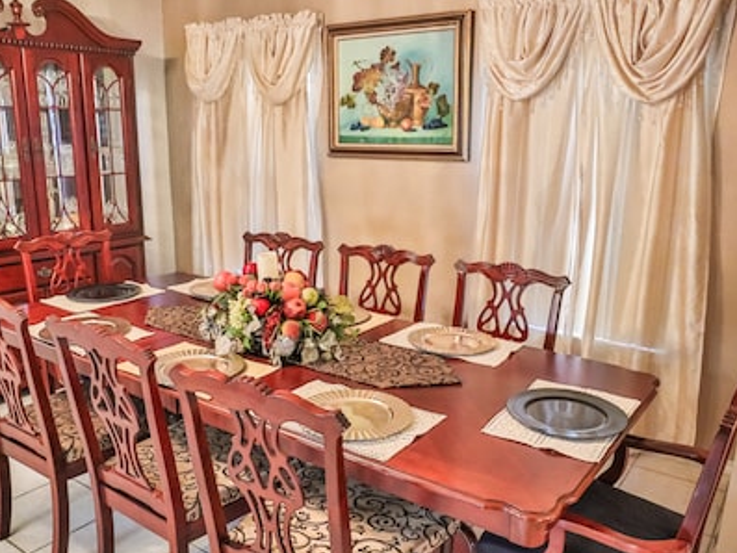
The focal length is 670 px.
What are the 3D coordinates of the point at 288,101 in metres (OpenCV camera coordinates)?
(-0.46, -1.00, 3.87)

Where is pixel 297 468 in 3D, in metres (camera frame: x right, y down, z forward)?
(-0.22, 0.59, 2.05)

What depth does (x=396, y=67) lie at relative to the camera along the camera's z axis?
3518mm

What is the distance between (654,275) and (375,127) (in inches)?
63.3

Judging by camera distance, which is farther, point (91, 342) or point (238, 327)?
point (238, 327)

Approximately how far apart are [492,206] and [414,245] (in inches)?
22.0

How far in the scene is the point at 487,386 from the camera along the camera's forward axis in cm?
199

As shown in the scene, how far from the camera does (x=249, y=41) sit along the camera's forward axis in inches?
156

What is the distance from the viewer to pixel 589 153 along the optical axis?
120 inches

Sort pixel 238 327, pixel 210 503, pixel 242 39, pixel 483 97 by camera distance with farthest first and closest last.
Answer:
pixel 242 39
pixel 483 97
pixel 238 327
pixel 210 503

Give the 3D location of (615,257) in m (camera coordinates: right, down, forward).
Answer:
(1.12, -0.09, 3.07)

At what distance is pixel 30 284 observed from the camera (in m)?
2.92

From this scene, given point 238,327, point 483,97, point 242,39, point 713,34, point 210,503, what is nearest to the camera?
point 210,503

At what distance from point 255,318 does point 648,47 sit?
195 cm

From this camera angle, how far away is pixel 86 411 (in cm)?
197

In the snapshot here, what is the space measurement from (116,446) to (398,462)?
91 centimetres

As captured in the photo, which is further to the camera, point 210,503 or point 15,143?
point 15,143

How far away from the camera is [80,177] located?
3.74 metres

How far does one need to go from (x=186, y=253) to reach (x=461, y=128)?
228 cm

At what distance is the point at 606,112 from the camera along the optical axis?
2988 millimetres

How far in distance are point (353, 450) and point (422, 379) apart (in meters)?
0.49

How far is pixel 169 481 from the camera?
1.74m

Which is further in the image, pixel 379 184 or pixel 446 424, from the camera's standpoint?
pixel 379 184
